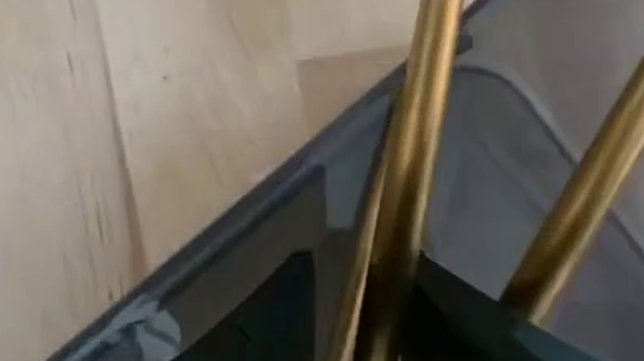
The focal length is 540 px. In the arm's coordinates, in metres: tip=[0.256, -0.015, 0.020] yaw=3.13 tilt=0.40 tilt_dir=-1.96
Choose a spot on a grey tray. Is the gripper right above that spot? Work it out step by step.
Grey tray: pixel (629, 300)
Going straight down, the gripper lands at: (362, 269)
Offset right in the image ~ 0.089 m
Offset up in the image ~ -0.016 m
Image right, in the arm's axes = (cos(yaw), sin(yaw)) = (cos(3.13), sin(3.13)) = (-1.000, 0.012)
Image up, in the arm's axes = (-sin(yaw), cos(yaw)) = (-0.012, -1.000)
Move = offset right * image right + offset up * image up = 0.089 * (-1.000, 0.012) + (-0.016) * (-0.012, -1.000) = (-0.089, 0.017) m
Goal = tip + move = (0.256, -0.015) + (-0.089, 0.017) = (0.167, 0.002) m
Distance to move = sqrt((-0.089)**2 + 0.017**2) = 0.091 m
Lined up (within 0.02 m)? 0.091 >= 0.02, so no
